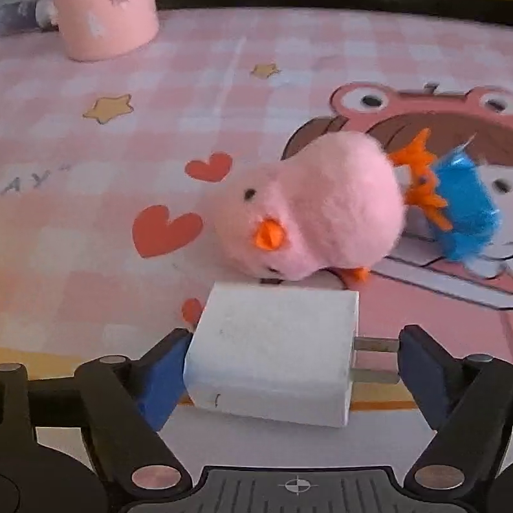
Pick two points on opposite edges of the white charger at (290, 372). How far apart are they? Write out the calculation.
Physical span ≈ 4.3 cm
Edges: (286, 423), (299, 284)
Span in the image = sqrt((299 - 286)^2 + (423 - 284)^2) = 140 px
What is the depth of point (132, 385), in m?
0.10
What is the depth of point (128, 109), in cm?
29.3
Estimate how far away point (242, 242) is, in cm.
17.3
